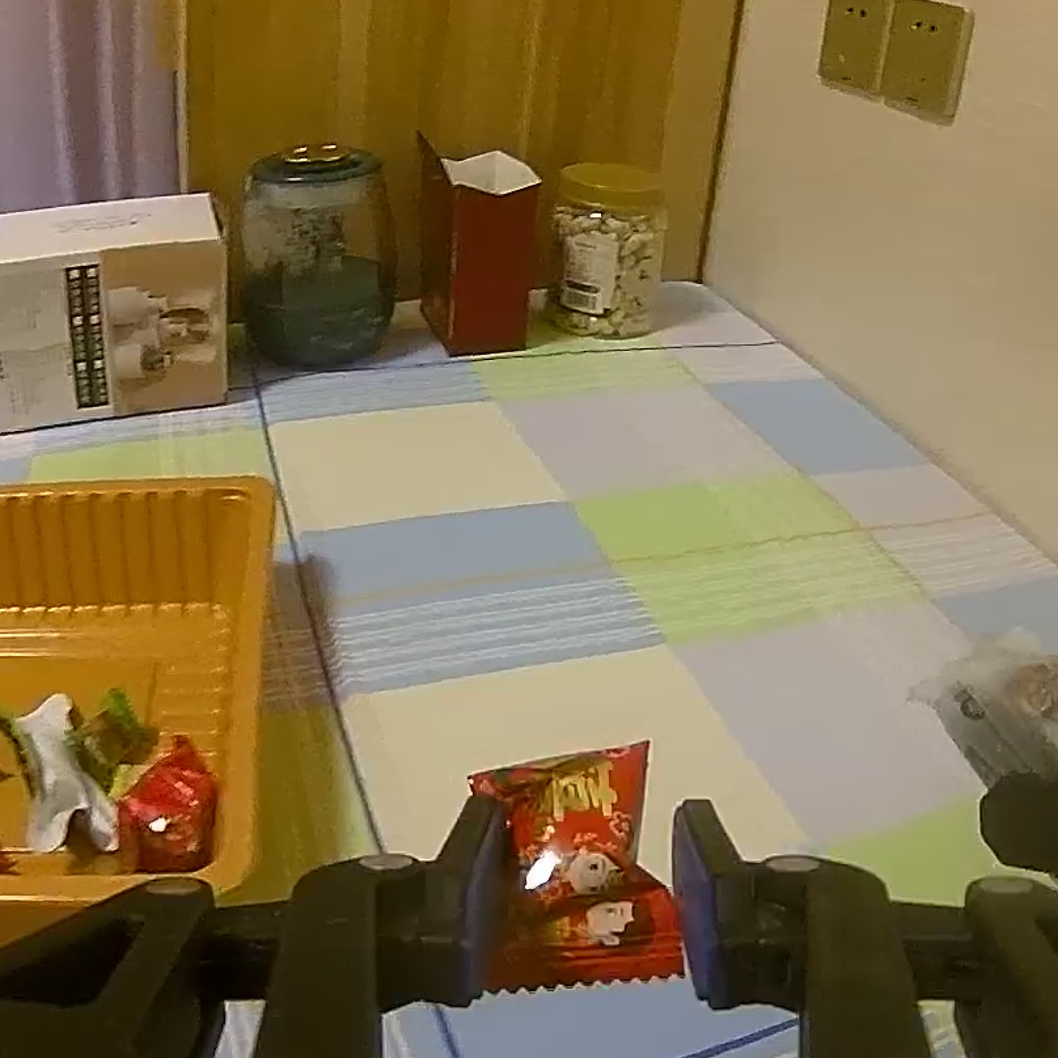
[request] In this image, would the nut jar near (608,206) be right or left of the white box near (98,300)?
[reply] right
[request] The nut jar wider than 0.04 m? Yes or no?
[reply] yes
